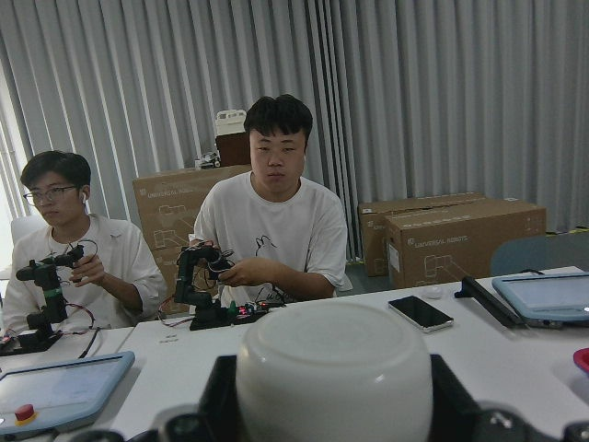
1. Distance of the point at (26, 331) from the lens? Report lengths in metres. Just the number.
1.110
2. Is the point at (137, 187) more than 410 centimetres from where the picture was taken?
No
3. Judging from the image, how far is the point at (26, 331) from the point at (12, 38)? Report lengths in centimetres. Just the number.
273.9
